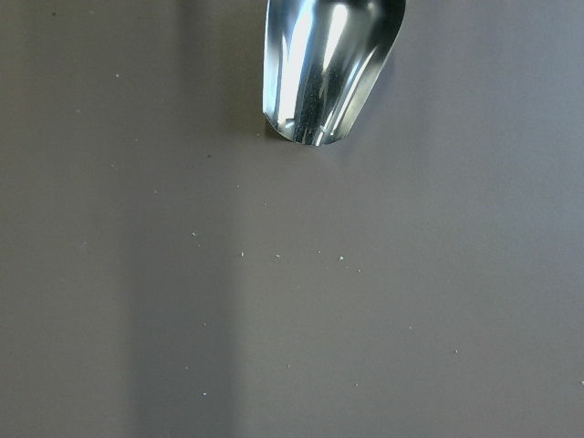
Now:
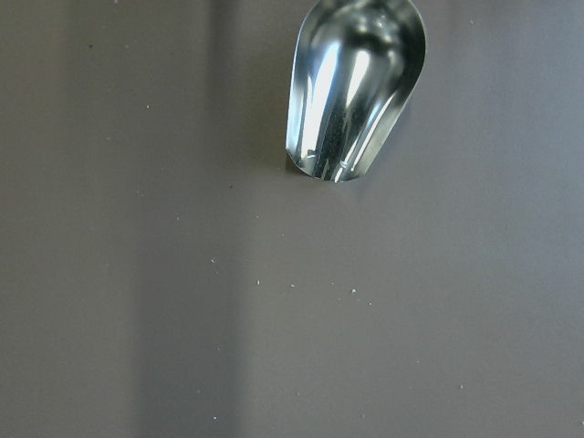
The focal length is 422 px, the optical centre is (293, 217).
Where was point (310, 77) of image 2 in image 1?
[285, 35]
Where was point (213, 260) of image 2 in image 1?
[194, 234]
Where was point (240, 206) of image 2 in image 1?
[220, 176]
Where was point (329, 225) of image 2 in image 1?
[314, 192]
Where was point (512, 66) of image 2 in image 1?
[499, 14]
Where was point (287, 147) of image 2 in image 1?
[265, 111]
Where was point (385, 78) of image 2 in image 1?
[365, 33]
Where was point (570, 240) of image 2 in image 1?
[565, 196]
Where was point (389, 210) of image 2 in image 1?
[375, 173]
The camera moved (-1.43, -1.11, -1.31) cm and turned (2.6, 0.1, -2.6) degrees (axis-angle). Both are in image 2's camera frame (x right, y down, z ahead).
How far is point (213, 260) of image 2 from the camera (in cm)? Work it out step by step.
In image 1: (194, 234)
Lens distortion: small
Without the rotation = (194, 234) rotated by (-2.6, -0.1, 2.6) degrees = (192, 249)
Parallax in x = 192 - 213 = -21 px
Pixels from centre = 192 - 293 = -101 px
Depth = (focal length * move right - pixels from centre * move ahead) / parallax = (422 * (-1.43) - (-101) * (-1.31)) / (-21) = (-603.46 - 132.31) / (-21) = -735.77 / (-21) = 35.0 cm
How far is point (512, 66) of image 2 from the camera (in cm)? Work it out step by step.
In image 1: (499, 14)
Lens distortion: small
Without the rotation = (499, 14) rotated by (-2.6, -0.1, 2.6) degrees = (502, 46)
Parallax in y = 46 - 66 = -20 px
Pixels from centre = 46 - 217 = -171 px
Depth = (focal length * move down - pixels from centre * move ahead) / parallax = (422 * (-1.11) - (-171) * (-1.31)) / (-20) = (-468.42 - 224.01) / (-20) = -692.43 / (-20) = 34.6 cm
